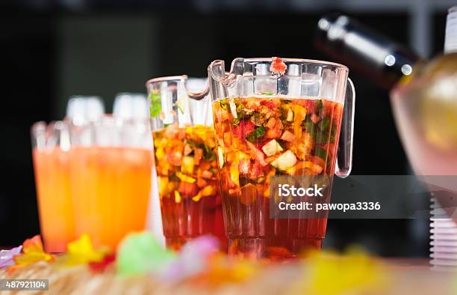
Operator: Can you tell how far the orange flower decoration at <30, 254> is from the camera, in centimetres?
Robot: Around 105.2 centimetres.
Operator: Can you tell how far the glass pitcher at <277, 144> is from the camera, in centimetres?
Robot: Around 108.0 centimetres.
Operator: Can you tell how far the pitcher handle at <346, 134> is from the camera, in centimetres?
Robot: Around 116.8 centimetres.
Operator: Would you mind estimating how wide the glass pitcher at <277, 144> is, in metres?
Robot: Around 0.141 metres.
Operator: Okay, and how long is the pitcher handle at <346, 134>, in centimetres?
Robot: Around 10.8 centimetres.
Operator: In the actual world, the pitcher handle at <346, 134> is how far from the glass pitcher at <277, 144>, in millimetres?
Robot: Around 121 millimetres.
